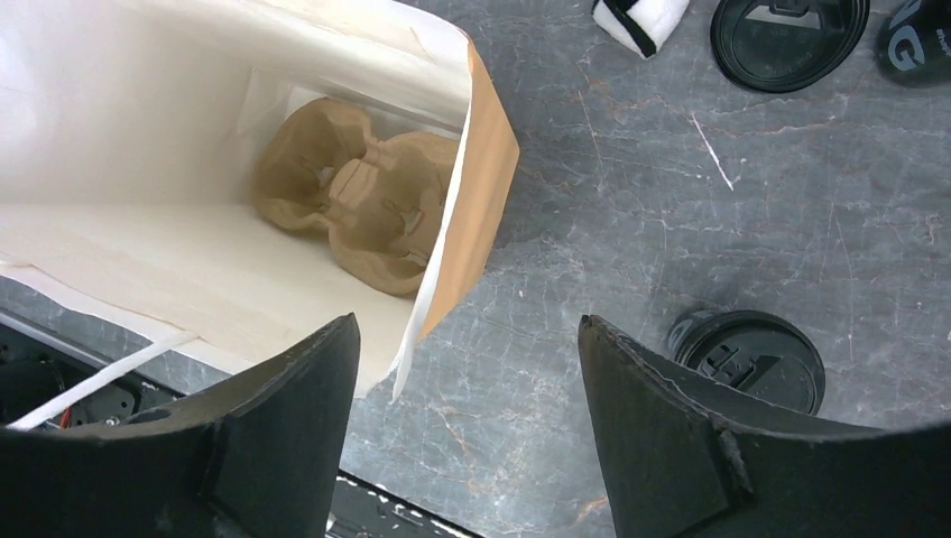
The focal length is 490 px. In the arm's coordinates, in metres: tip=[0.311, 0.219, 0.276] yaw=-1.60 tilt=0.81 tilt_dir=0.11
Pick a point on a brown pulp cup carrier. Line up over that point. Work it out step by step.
Brown pulp cup carrier: pixel (348, 185)
Spot straight below the gripper: (515, 264)
Error right in the picture ~ -0.110 m
Error up in the picture ~ 0.060 m
Picture right, in the arm's axes = (cos(yaw), sin(yaw)) = (cos(-1.60), sin(-1.60)) = (-0.029, -1.000)
Picture up, in the arm's axes = (-sin(yaw), cos(yaw)) = (1.000, -0.029)
Move = error right * picture right + error up * picture up = -0.110 * (-0.029, -1.000) + 0.060 * (1.000, -0.029) = (0.063, 0.108) m
New position = tip + move = (0.311, 0.219) + (0.063, 0.108) = (0.374, 0.327) m
Length of the move = sqrt(0.063**2 + 0.108**2) = 0.125 m
Lined up to begin with (within 0.02 m)? 0.125 >= 0.02, so no
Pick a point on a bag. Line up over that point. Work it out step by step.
Bag: pixel (153, 86)
Spot straight below the gripper: (515, 264)
Error right in the picture ~ -0.194 m
Error up in the picture ~ 0.109 m
Picture right, in the arm's axes = (cos(yaw), sin(yaw)) = (cos(-1.60), sin(-1.60)) = (-0.029, -1.000)
Picture up, in the arm's axes = (-sin(yaw), cos(yaw)) = (1.000, -0.029)
Move = error right * picture right + error up * picture up = -0.194 * (-0.029, -1.000) + 0.109 * (1.000, -0.029) = (0.115, 0.191) m
New position = tip + move = (0.311, 0.219) + (0.115, 0.191) = (0.426, 0.410) m
Length of the move = sqrt(0.115**2 + 0.191**2) = 0.223 m
Lined up to begin with (within 0.02 m)? 0.223 >= 0.02, so no
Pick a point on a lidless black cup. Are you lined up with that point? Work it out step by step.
Lidless black cup: pixel (913, 49)
Spot straight below the gripper: (515, 264)
Error right in the picture ~ 0.259 m
Error up in the picture ~ 0.147 m
Picture right, in the arm's axes = (cos(yaw), sin(yaw)) = (cos(-1.60), sin(-1.60)) = (-0.029, -1.000)
Picture up, in the arm's axes = (-sin(yaw), cos(yaw)) = (1.000, -0.029)
Move = error right * picture right + error up * picture up = 0.259 * (-0.029, -1.000) + 0.147 * (1.000, -0.029) = (0.139, -0.263) m
New position = tip + move = (0.311, 0.219) + (0.139, -0.263) = (0.450, -0.044) m
Length of the move = sqrt(0.139**2 + (-0.263)**2) = 0.297 m
Lined up (within 0.02 m)? 0.297 >= 0.02, so no
